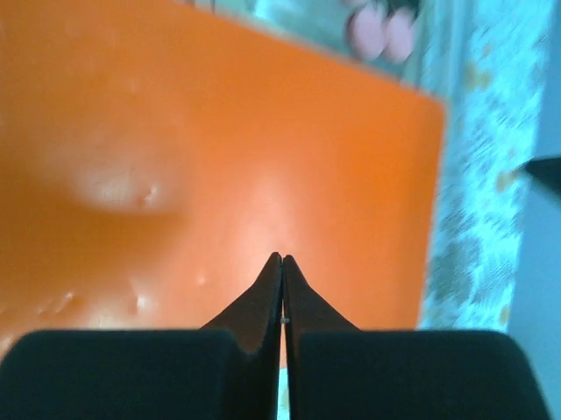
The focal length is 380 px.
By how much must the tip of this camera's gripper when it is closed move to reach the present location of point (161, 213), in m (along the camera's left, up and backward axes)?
(0.065, 0.019, -0.054)

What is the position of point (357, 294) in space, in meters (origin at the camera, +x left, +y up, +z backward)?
(-0.056, -0.062, -0.273)

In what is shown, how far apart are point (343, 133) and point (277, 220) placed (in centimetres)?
7.6

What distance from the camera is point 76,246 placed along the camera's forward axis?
0.188m

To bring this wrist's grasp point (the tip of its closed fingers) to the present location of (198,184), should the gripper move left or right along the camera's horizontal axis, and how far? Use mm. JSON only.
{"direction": "left", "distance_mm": 47}

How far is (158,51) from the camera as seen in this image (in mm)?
201

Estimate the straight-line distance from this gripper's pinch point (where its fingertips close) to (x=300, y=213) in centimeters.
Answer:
9.6

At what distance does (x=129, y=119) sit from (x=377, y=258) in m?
0.193

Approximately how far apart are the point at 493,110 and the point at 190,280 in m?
0.481

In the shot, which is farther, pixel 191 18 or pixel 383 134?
pixel 383 134

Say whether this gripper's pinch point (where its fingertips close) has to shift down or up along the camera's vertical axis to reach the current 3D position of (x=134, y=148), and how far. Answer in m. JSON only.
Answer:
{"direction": "up", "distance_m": 0.053}

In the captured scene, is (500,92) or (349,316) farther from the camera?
(500,92)

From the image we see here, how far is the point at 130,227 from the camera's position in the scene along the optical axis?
19.7cm

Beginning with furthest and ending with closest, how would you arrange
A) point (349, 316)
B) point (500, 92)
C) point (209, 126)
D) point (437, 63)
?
point (500, 92), point (437, 63), point (349, 316), point (209, 126)

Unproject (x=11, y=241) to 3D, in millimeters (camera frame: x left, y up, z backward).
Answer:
(126, -15, -178)

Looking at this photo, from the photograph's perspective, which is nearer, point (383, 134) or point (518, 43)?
point (383, 134)

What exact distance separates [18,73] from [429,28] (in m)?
0.379

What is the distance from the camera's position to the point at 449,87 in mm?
433

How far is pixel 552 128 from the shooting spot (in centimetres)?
64.3

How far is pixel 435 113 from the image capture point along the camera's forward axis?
300 millimetres

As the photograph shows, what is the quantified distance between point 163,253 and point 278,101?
0.366 ft

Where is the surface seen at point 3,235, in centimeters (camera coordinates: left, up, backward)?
(12.9, -1.2, -17.7)

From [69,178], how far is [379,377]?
19.5 cm

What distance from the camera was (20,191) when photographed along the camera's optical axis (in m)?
0.179

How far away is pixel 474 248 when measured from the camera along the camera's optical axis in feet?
1.706

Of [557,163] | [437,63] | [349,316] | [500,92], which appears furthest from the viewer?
[500,92]

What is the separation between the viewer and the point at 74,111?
0.187 meters
